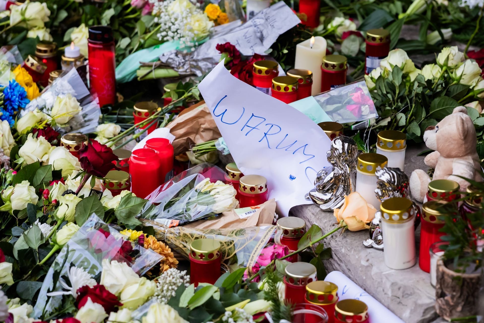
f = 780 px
What would a ruler say the silver angel figurine seen at [336, 175] is, lengthwise? Measure in centimeters. Round it. Answer in JSON.
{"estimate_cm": 14}
narrower than 3 centimeters, the white pillar candle seen at [311, 59]? Answer in JSON.
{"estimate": false}
Before I pick it up, is the red grave candle seen at [102, 64] wider than 2.9 centimeters? Answer in JSON.
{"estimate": true}
